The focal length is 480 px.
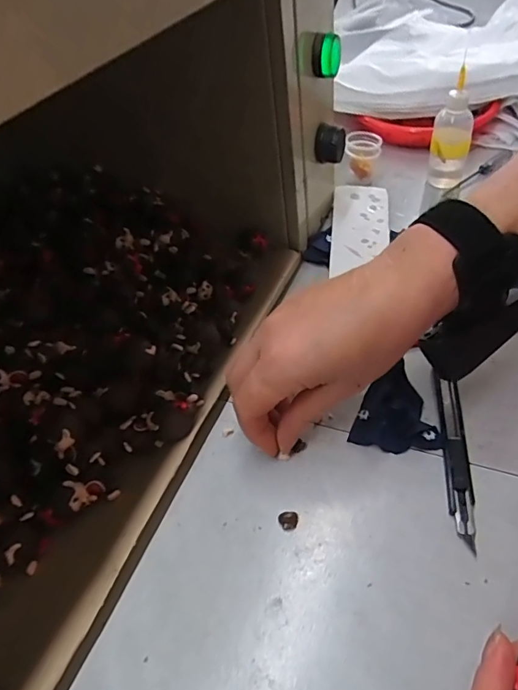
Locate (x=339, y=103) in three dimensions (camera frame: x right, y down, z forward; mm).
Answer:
(102, -285, 602)

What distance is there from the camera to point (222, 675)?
0.734ft

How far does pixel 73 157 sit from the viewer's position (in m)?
0.475

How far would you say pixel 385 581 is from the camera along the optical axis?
242 millimetres

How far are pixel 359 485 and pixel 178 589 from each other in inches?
4.77

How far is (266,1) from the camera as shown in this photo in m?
0.319

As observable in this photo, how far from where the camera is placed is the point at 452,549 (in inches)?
9.80

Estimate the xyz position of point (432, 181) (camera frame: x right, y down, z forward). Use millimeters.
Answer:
(196, -177, 531)

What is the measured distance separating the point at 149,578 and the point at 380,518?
0.136 metres

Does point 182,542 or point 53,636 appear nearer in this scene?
point 53,636

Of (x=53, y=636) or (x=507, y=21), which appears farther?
(x=507, y=21)

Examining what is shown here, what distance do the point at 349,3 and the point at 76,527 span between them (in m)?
1.253

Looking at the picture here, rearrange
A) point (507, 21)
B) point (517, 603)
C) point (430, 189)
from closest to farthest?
point (517, 603) → point (430, 189) → point (507, 21)

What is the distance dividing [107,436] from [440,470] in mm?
207

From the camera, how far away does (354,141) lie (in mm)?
519

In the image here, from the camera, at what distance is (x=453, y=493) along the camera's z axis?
26.7 centimetres

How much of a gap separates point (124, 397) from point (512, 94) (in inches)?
23.35

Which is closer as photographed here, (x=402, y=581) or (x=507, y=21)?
(x=402, y=581)

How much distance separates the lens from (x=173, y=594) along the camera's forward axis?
0.255 metres

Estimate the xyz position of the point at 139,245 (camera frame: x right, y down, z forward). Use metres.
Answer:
(-0.095, -0.077, 0.419)

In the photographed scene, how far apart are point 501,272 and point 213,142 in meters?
0.246

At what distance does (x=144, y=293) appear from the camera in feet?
1.336

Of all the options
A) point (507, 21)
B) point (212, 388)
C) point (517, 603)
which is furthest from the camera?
point (507, 21)
